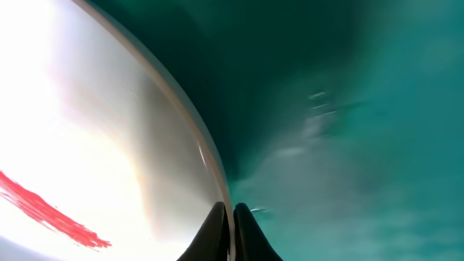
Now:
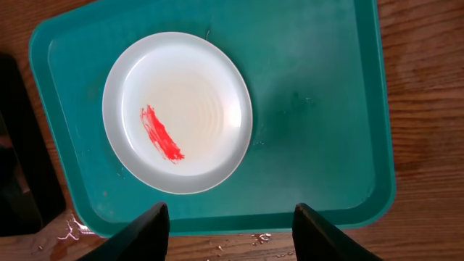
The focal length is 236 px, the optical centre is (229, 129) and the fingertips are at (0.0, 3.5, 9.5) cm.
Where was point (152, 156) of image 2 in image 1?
[49, 241]
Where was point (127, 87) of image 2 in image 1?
out of view
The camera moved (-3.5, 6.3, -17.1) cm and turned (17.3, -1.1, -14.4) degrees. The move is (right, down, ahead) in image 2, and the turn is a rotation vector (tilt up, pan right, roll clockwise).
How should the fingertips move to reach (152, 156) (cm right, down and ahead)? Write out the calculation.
In image 1: (49, 241)
Lens distortion: small
With the camera's turn undone = (49, 241) rotated by (-17.3, 1.1, 14.4) degrees = (-11, 280)
Disparity in x = -11 - 152 = -163 px
Pixels from centre = -11 - 229 = -240 px
Depth = (focal length * move right - pixels from centre * move ahead) / disparity = (236 * (-3.5) - (-240) * (-17.1)) / (-163) = (-826 - 4104) / (-163) = -4930 / (-163) = 30.2 cm
Right of the camera = (x - centre x) * depth / focal length = (152 - 229) * 30.2 / 236 = -9.9 cm
Down from the camera = (y - centre y) * depth / focal length = (156 - 129) * 30.2 / 236 = 3.5 cm
From the fingertips = (right, down, depth) - fingertips = (-9.9, 3.5, 30.2) - (0.0, 3.5, 9.5) = (-9.9, 0.0, 20.7) cm
If I closed now, would that point be between the fingertips? no
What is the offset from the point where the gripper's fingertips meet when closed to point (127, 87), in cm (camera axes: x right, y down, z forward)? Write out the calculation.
In image 1: out of view, so can't triangulate
Estimated depth ≈ 29.0 cm
Right of the camera ≈ -12.7 cm
Down from the camera ≈ -5.2 cm
From the fingertips = (right, down, depth) - fingertips = (-12.7, -5.2, 29.0) - (0.0, 3.5, 9.5) = (-12.7, -8.7, 19.5) cm
If I closed now, would that point be between the fingertips? no
